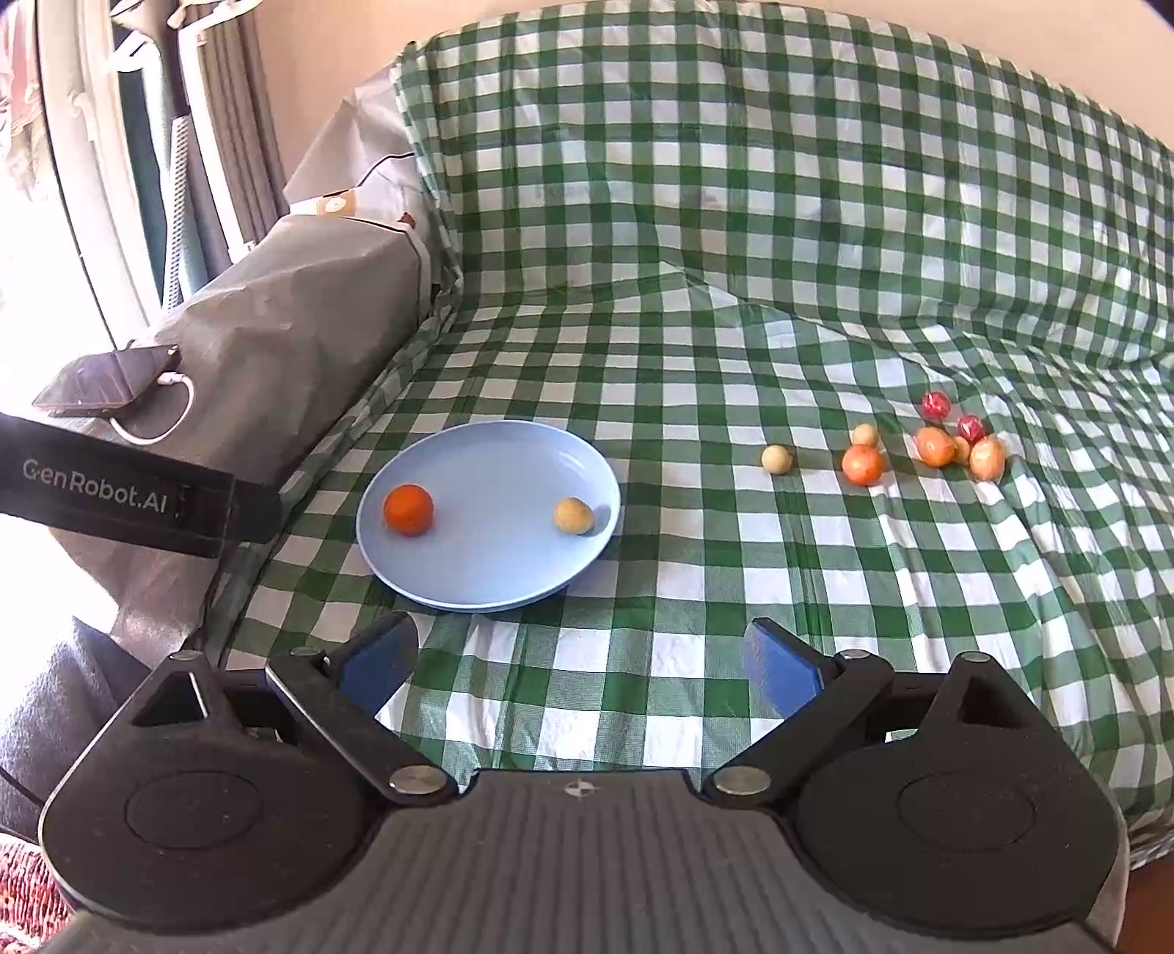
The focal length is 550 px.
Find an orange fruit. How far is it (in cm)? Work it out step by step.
Location: (409, 508)
Edge pixels: (408, 484), (408, 537)
Apparent size = 537 − 484 = 53 px
Physical size ≈ 4.0 cm
Distance from the camera = focal length × physical size ÷ apparent size = 550 × 4.0 ÷ 53 = 41.5 cm
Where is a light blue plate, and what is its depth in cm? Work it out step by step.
Location: (476, 573)
Edge pixels: (355, 534), (620, 499)
Apparent size = √((620 − 355)² + (534 − 499)²) = 267 px
Physical size ≈ 19.7 cm
Distance from the camera = focal length × physical size ÷ apparent size = 550 × 19.7 ÷ 267 = 40.6 cm
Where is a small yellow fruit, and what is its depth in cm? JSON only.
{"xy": [572, 514], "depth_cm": 38.9}
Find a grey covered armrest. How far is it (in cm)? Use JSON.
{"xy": [294, 315], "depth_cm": 43.6}
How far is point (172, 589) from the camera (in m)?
0.289
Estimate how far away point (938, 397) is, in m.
0.481
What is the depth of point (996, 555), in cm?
36.0
